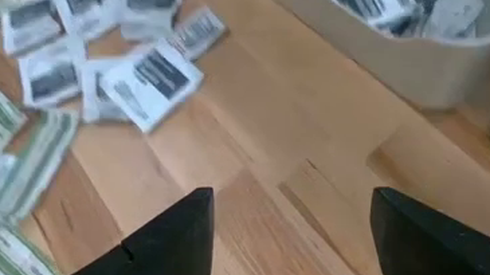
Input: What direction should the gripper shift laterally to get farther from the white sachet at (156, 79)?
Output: Right.
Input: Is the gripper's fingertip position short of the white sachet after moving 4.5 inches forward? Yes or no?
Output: Yes.
